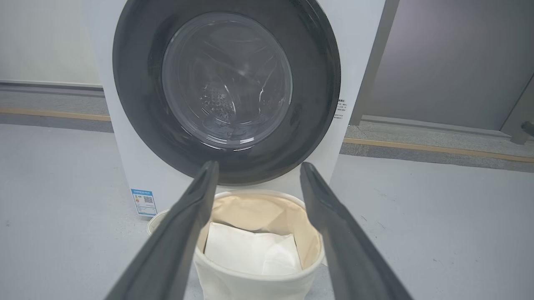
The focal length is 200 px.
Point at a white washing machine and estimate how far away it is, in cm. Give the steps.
Position in the image: (232, 73)
Endpoints: (108, 107), (353, 107)
Size in pixels = 353 - 108 = 245 px
True size ≈ 58.9 cm
Distance from the camera = focal length × true size / size in pixels = 200 × 58.9 / 245 = 48.1 cm
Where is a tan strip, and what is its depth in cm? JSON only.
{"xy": [353, 141], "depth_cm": 124.2}
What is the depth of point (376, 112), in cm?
145.0
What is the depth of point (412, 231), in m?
0.78
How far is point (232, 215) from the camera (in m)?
0.58
